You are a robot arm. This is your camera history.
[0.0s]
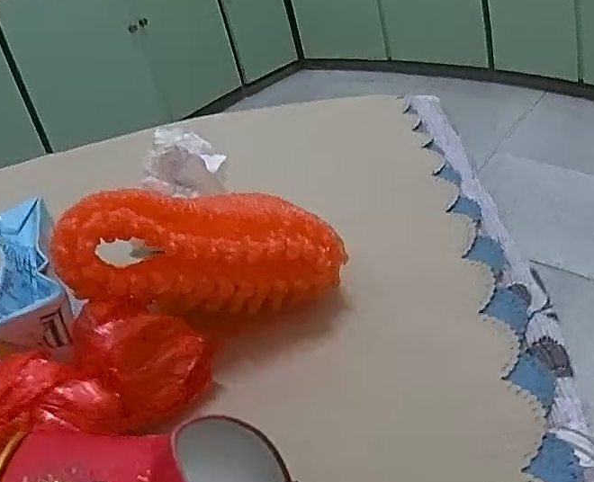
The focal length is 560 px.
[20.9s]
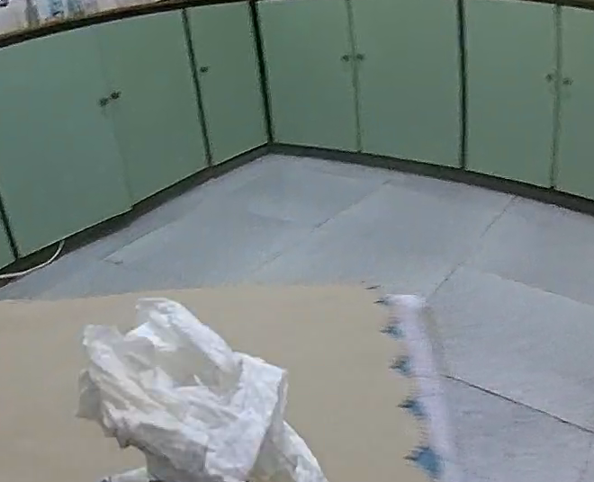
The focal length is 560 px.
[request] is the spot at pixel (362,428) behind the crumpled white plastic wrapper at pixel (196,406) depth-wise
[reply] Yes.
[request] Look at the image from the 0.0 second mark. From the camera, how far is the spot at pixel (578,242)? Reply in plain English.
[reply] In camera coordinates, the spot at pixel (578,242) has a depth of 43.2 inches.
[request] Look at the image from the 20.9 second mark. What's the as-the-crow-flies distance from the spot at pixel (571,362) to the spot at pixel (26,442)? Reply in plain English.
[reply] A straight line from the spot at pixel (571,362) to the spot at pixel (26,442) would be 44.7 inches long.
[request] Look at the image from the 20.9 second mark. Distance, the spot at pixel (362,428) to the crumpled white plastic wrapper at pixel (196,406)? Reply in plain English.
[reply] The 3D distance between the spot at pixel (362,428) and the crumpled white plastic wrapper at pixel (196,406) comes to 7.2 inches.
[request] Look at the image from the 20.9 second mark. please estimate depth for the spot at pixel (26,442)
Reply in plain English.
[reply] The camera sees the spot at pixel (26,442) at a depth of 10.9 inches.
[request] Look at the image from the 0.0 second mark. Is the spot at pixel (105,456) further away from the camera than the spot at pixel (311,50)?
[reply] No.
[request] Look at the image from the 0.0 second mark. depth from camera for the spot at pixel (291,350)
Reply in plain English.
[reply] The spot at pixel (291,350) is at a depth of 8.2 inches.
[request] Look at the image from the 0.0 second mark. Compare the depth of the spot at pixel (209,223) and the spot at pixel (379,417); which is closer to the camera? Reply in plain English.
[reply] In the comparison between the spot at pixel (209,223) and the spot at pixel (379,417), the closer to the camera is the spot at pixel (379,417).
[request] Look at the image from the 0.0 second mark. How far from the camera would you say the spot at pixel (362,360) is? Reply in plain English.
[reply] The distance from the camera to the spot at pixel (362,360) is 7.8 inches.
